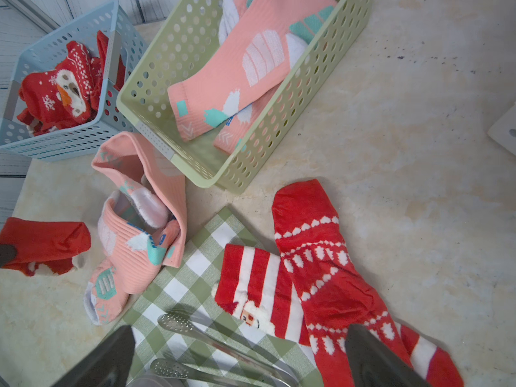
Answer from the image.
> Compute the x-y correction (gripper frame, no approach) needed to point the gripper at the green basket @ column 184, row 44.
To line the gripper up with the green basket @ column 184, row 44 in its own frame, it should move 8.6cm to the left and 14.2cm up.
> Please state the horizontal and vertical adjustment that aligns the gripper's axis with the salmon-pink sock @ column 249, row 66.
Aligning the claw with the salmon-pink sock @ column 249, row 66 in gripper coordinates takes 0.7cm to the right and 11.2cm up.
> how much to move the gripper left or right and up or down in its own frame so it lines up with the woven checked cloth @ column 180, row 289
The in-plane displacement from the gripper axis to the woven checked cloth @ column 180, row 289 amounts to 8.2cm to the left and 12.9cm down.
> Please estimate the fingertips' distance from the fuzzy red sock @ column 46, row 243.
From the fingertips, the distance to the fuzzy red sock @ column 46, row 243 comes to 33.9cm.
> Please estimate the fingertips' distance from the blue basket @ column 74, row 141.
From the fingertips, the distance to the blue basket @ column 74, row 141 comes to 43.1cm.
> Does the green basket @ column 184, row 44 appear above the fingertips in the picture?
Yes.
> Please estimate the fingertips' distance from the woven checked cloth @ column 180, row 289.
From the fingertips, the distance to the woven checked cloth @ column 180, row 289 comes to 21.0cm.
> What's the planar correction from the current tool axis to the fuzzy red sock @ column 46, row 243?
The sideways and vertical offset from the gripper's axis to the fuzzy red sock @ column 46, row 243 is 27.2cm to the left and 8.9cm down.
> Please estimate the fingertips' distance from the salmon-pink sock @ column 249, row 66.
From the fingertips, the distance to the salmon-pink sock @ column 249, row 66 comes to 27.6cm.
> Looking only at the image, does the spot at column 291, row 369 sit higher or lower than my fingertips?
The spot at column 291, row 369 is lower in the image.
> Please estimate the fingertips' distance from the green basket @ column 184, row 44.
From the fingertips, the distance to the green basket @ column 184, row 44 comes to 35.6cm.
